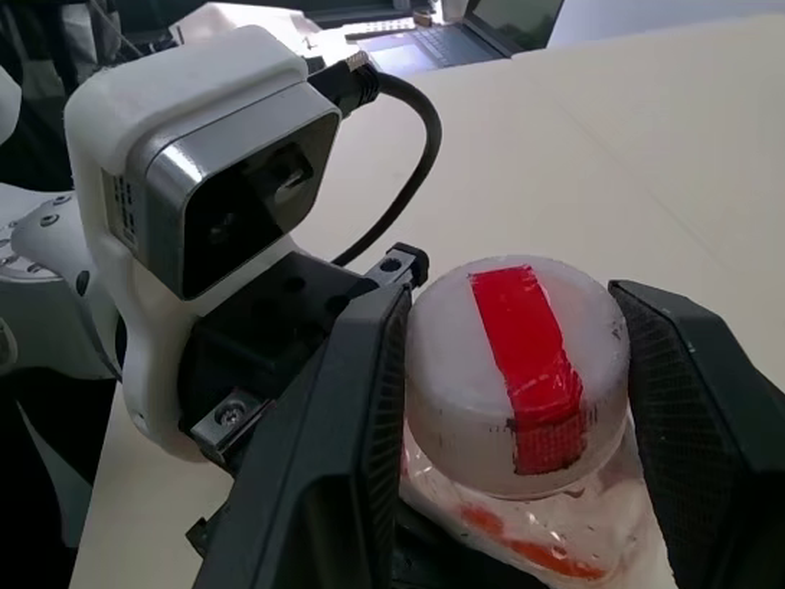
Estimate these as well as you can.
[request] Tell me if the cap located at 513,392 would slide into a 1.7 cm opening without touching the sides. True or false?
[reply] false
